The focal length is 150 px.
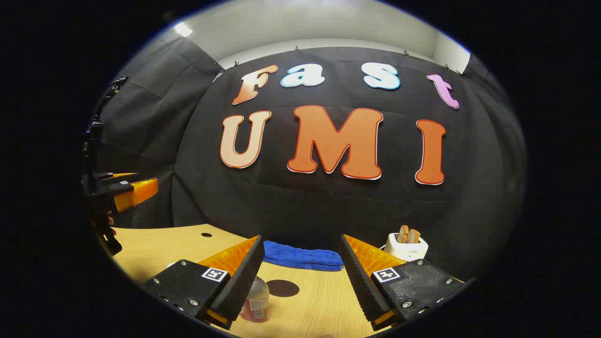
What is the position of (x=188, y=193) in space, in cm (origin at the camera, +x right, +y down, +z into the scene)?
(-59.4, 12.0, 61.3)

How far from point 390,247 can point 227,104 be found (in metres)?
1.02

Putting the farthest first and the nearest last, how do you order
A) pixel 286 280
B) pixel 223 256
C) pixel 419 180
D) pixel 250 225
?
pixel 250 225, pixel 419 180, pixel 286 280, pixel 223 256

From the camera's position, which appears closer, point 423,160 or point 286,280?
point 286,280

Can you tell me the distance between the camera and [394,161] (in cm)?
44.8

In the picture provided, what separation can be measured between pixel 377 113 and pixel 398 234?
0.50 metres

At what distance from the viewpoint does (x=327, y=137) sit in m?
0.52

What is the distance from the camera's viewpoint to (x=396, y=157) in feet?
1.46

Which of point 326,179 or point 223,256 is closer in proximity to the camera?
point 223,256

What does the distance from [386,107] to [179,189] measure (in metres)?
1.07

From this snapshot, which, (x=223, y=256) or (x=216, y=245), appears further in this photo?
(x=216, y=245)

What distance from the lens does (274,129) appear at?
22.77 inches

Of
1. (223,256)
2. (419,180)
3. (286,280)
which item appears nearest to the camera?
(223,256)

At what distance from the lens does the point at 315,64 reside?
0.63 metres

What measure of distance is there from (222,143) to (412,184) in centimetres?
82.4

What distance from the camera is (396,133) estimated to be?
45.5 centimetres

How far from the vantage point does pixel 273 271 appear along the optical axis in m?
0.36

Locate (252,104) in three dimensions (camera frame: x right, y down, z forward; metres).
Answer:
(-0.246, -0.387, 0.647)

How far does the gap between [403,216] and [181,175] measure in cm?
105.4

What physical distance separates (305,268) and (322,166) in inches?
15.70

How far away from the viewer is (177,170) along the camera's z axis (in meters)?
0.63

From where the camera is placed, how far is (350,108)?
0.52 m

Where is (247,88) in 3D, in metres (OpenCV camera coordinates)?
(-0.316, -0.556, 0.700)
